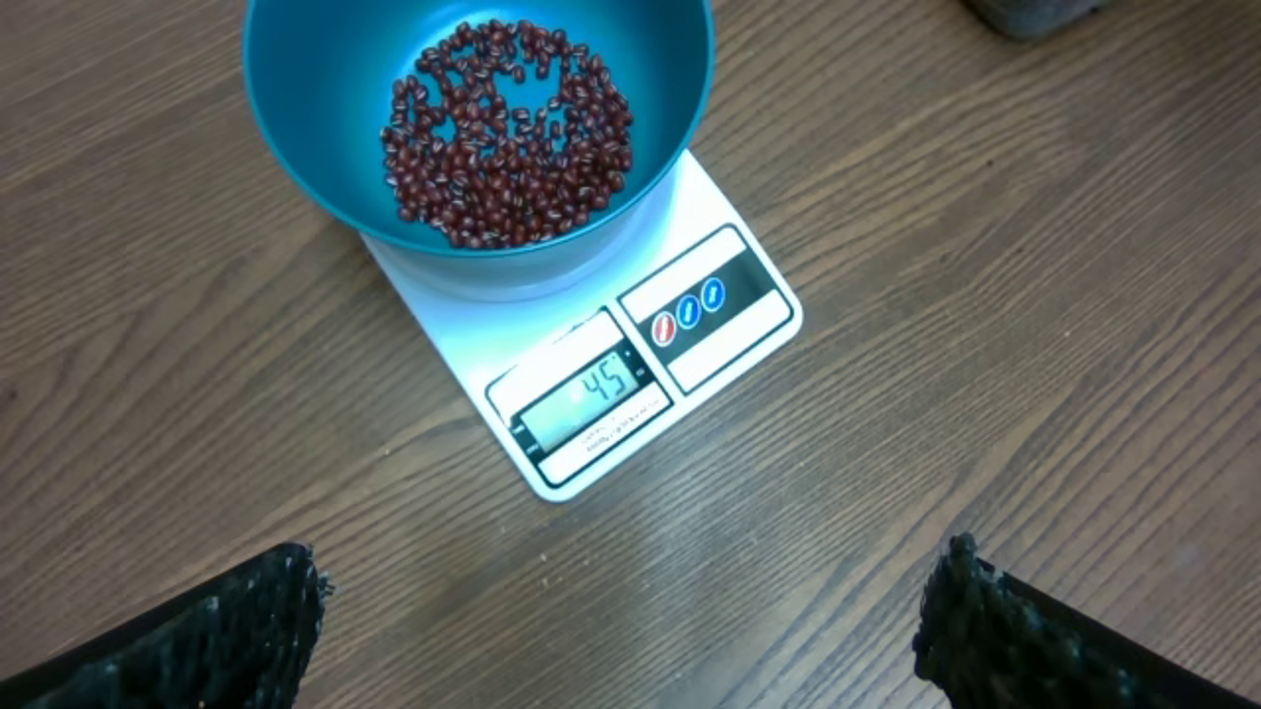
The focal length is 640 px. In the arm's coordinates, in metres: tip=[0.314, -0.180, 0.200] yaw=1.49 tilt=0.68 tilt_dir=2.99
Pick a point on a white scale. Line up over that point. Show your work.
White scale: pixel (594, 351)
Going straight down, the gripper lands at: (605, 527)
Error right in the image ≈ -0.006 m
Error up in the image ≈ 0.079 m
Image right, in the arm's axes = (cos(yaw), sin(yaw)) = (cos(1.49), sin(1.49)) = (0.081, 0.997)
Image up, in the arm's axes = (-sin(yaw), cos(yaw)) = (-0.997, 0.081)
Move = error right × image right + error up × image up = -0.006 × (0.081, 0.997) + 0.079 × (-0.997, 0.081) = (-0.079, 0.000) m
Goal = tip + move = (0.314, -0.180) + (-0.079, 0.000) = (0.235, -0.180) m
Distance to move = √((-0.079)² + 0.000²) = 0.079 m
Lined up already (within 0.02 m)? 0.079 ≥ 0.02, so no
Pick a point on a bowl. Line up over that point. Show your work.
Bowl: pixel (330, 48)
Going straight down, the gripper lands at: (605, 527)
Error right in the image ≈ -0.117 m
Error up in the image ≈ 0.192 m
Image right, in the arm's axes = (cos(yaw), sin(yaw)) = (cos(1.49), sin(1.49)) = (0.081, 0.997)
Image up, in the arm's axes = (-sin(yaw), cos(yaw)) = (-0.997, 0.081)
Move = error right × image right + error up × image up = -0.117 × (0.081, 0.997) + 0.192 × (-0.997, 0.081) = (-0.201, -0.101) m
Goal = tip + move = (0.314, -0.180) + (-0.201, -0.101) = (0.113, -0.281) m
Distance to move = √((-0.201)² + (-0.101)²) = 0.225 m
Lined up already (within 0.02 m)? 0.225 ≥ 0.02, so no
